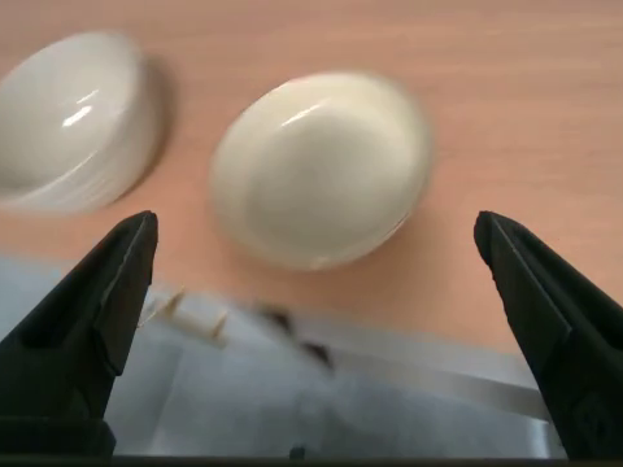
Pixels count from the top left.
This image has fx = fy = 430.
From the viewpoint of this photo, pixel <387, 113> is 30.3 centimetres away.
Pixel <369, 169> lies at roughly 29.8 centimetres from the camera.
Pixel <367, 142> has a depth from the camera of 30.7 centimetres.
